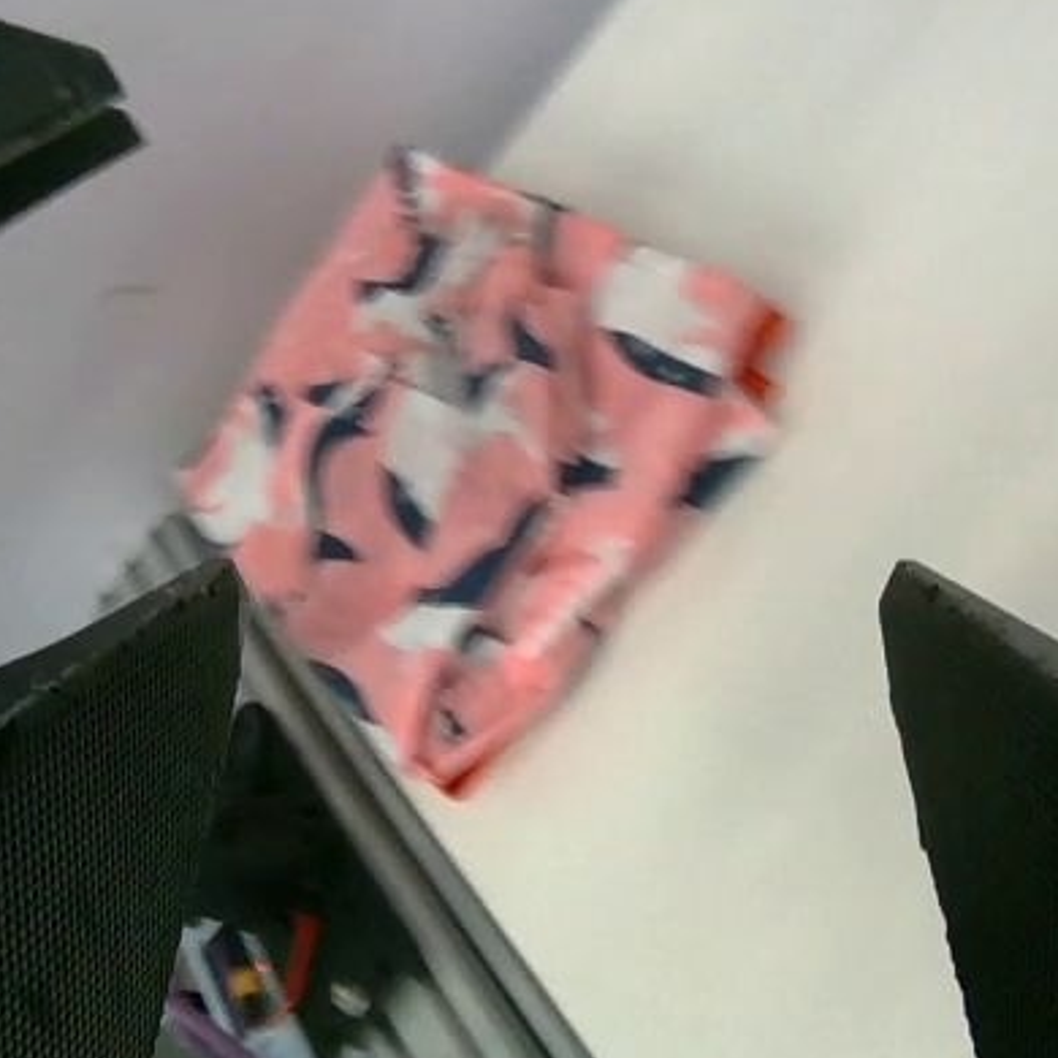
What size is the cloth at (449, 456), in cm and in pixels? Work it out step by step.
Physical span ≈ 27.6 cm
Opposite edges: (295, 641), (630, 242)
Apparent span = √((630 − 295)² + (641 − 242)²) = 521 px
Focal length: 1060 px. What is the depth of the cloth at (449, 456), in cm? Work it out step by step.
Depth = focal length × physical span ÷ apparent span = 1060 × 27.6 ÷ 521 = 56.2 cm
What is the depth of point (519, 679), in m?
0.483
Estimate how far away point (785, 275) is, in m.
0.563
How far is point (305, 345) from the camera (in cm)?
66.4
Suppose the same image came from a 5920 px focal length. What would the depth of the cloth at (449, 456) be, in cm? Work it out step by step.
Depth = focal length × physical span ÷ apparent span = 5920 × 27.6 ÷ 521 = 313.6 cm
